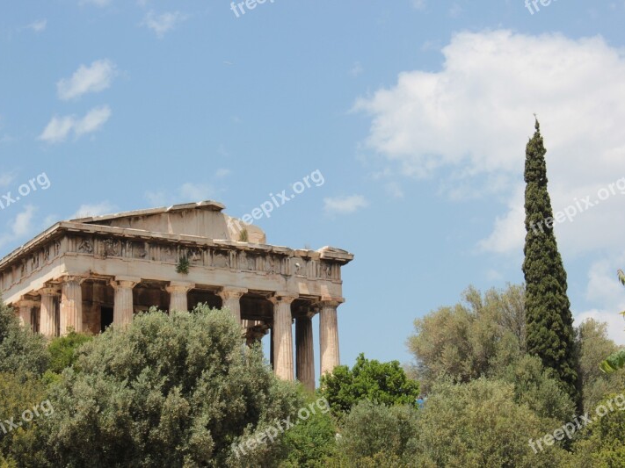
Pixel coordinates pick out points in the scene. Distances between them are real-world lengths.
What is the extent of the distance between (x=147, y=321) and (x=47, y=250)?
16.4 meters

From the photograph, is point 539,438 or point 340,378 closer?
point 539,438

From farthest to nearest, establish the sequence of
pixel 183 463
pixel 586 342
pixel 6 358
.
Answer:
1. pixel 586 342
2. pixel 6 358
3. pixel 183 463

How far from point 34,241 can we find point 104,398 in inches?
734

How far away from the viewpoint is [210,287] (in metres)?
50.2

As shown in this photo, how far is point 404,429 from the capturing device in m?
35.7

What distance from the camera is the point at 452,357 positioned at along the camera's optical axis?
57.5 m

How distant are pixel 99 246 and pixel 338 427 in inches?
493

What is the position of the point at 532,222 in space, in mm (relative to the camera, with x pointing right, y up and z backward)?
(8834, 459, -49899)

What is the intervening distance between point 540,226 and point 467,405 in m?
16.1

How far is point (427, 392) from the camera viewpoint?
5974cm

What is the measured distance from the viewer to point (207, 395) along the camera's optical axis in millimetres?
31710

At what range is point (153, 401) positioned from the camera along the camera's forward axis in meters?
31.0

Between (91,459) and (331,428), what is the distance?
433 inches

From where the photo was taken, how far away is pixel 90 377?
31759mm

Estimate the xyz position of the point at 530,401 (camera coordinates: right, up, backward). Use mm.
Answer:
(8043, -6195, -45798)

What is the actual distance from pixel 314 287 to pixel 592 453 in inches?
667

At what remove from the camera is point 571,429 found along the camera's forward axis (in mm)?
45186

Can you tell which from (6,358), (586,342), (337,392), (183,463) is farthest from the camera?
(586,342)

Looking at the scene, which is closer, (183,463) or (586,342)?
(183,463)

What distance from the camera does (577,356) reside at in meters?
54.8

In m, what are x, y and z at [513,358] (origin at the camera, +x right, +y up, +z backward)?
(8.80, -5.46, -54.27)
